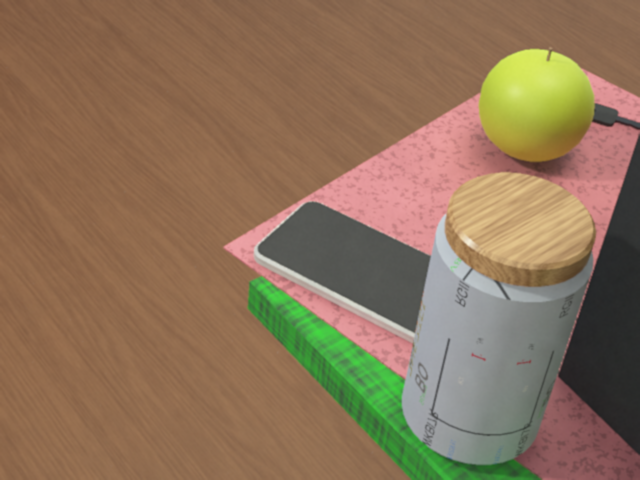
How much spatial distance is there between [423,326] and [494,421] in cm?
6.3

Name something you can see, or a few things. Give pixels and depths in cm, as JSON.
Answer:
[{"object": "key", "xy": [611, 117], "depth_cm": 89.4}, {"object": "phone", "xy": [349, 265], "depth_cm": 72.8}]

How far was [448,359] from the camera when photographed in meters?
0.580

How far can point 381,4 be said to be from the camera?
2438 mm

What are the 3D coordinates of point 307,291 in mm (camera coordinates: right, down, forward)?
(-8, 33, 719)

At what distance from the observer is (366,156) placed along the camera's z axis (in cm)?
202.0

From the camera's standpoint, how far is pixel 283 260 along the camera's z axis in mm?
726

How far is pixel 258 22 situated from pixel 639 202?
1.831 meters

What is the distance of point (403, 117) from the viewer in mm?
2123

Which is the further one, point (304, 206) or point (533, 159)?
point (533, 159)

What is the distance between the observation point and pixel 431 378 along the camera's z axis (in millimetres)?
598

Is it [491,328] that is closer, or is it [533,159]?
[491,328]

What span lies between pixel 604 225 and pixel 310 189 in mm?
1161

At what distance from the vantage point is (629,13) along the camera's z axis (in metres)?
2.507

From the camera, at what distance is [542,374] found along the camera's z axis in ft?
1.906

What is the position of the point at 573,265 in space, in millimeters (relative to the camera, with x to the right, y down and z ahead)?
(120, 12, 536)

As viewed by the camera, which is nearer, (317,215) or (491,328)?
(491,328)

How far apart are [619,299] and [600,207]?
20.8 cm
